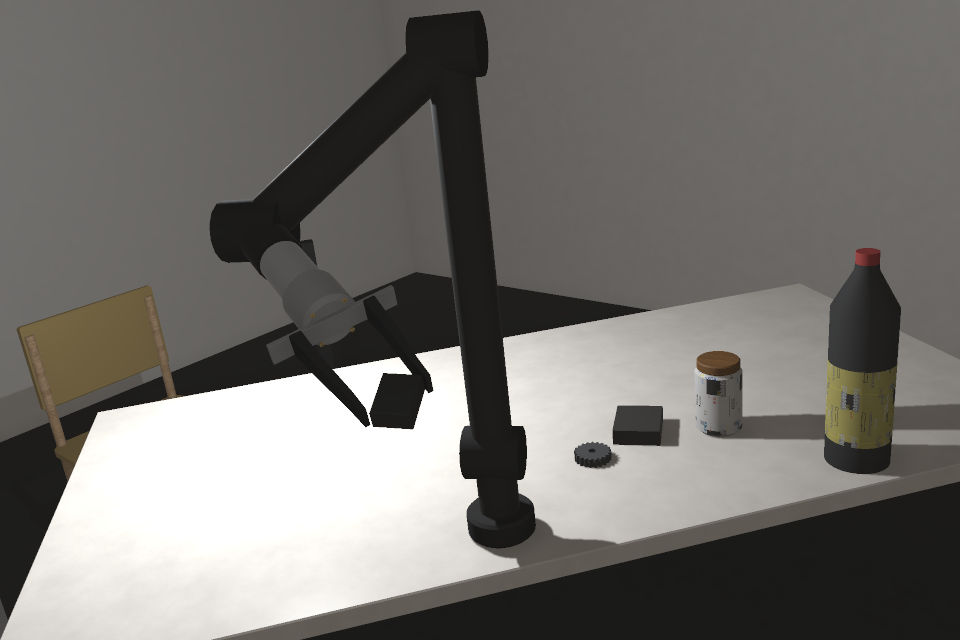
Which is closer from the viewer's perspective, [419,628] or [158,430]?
[158,430]

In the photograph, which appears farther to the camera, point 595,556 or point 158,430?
point 158,430

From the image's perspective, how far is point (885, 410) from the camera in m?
1.171

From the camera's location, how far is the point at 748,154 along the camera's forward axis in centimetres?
389.8

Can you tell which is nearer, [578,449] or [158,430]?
[578,449]

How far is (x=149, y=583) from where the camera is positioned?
1.132 meters

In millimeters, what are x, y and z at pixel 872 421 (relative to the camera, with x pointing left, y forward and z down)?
(-535, 1173, 138)

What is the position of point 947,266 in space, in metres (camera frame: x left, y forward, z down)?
(-1.904, 3.506, -0.218)

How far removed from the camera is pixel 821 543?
8.348 feet

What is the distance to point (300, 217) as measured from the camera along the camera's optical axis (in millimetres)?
954

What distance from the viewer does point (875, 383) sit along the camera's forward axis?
115.4 centimetres

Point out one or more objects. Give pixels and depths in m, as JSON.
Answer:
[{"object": "block", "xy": [397, 401], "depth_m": 0.735}, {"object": "bottle", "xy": [862, 369], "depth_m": 1.150}]

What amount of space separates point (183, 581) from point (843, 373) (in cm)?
92.3

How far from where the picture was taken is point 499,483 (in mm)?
1110

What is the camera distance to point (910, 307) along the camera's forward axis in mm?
3654

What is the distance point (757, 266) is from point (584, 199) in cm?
99.1

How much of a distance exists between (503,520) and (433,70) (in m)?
0.572

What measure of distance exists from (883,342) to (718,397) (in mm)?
260
